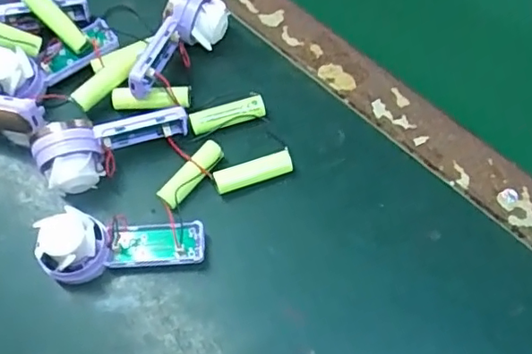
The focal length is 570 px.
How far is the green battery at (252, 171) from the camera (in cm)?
36.5
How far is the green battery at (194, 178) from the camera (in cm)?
36.2
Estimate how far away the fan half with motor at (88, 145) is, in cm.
35.9
